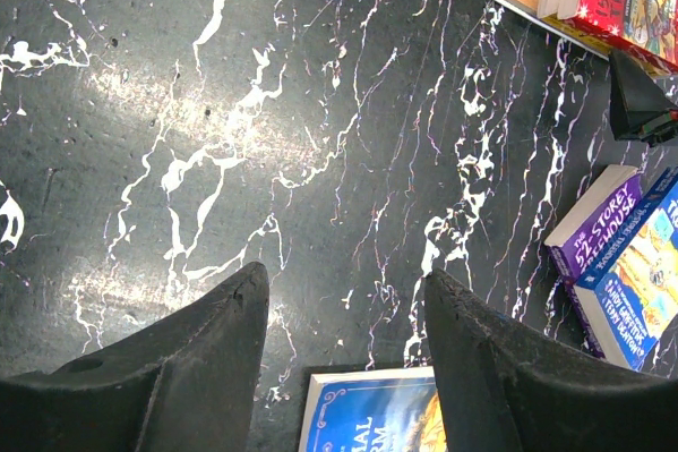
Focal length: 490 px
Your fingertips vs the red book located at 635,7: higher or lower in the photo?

Lower

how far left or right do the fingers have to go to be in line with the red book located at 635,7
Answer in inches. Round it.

Right: 10 inches

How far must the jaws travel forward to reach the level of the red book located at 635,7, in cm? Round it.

~34 centimeters

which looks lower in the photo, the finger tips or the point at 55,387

The point at 55,387

